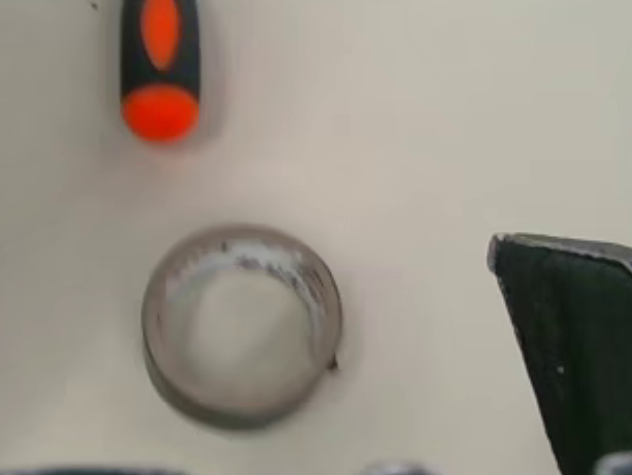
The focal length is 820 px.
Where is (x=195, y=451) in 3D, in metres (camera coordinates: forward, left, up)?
(0.207, 0.030, -0.054)

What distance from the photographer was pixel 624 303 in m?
0.081

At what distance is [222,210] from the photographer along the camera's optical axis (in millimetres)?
243

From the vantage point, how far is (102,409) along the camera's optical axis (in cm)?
20.7

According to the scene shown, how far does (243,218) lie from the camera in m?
0.243

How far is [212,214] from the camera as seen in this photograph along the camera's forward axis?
0.242 metres

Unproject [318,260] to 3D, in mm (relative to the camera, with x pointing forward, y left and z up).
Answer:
(228, 0, -6)

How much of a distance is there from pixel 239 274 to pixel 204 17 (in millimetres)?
100

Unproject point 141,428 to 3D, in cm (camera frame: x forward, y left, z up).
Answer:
(20.7, 4.4, -4.8)

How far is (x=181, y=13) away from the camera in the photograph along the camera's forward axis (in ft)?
0.806

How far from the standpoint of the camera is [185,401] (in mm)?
210

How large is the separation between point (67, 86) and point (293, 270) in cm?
9.5

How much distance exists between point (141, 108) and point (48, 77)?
41 millimetres

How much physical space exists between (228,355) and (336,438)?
3.5cm

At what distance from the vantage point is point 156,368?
211 millimetres

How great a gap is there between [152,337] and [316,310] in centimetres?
4.4

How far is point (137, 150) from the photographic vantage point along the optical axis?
0.248 m

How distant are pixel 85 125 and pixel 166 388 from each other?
0.088 m
